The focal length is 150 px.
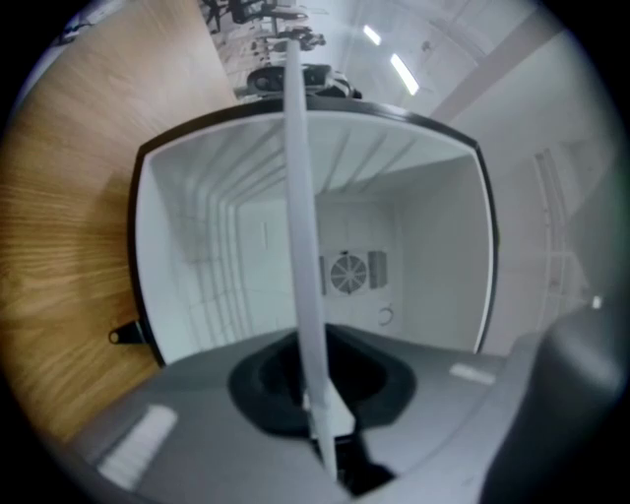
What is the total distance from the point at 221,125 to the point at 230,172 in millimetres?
77

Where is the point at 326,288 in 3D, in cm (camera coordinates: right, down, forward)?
(2.2, 8.3, 31.1)

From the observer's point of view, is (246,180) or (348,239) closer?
(246,180)

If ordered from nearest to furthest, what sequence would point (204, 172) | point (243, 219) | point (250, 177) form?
point (204, 172), point (250, 177), point (243, 219)

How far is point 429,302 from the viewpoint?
23.3cm

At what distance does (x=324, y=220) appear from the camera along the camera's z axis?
0.307 meters

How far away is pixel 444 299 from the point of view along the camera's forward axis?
200mm

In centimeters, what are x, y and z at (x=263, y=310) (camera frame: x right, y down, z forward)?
(-11.3, 13.0, 29.6)

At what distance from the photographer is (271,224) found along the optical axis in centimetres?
29.7

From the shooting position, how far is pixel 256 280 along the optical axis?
0.296 metres

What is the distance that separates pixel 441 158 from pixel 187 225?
364 mm

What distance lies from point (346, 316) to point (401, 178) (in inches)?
11.88

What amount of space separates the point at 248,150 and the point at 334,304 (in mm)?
312

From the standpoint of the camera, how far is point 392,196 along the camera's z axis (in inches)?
11.80

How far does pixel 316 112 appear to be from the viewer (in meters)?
0.103

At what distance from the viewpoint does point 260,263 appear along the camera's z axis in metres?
0.296

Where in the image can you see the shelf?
[298,177]

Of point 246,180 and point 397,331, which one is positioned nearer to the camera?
point 246,180
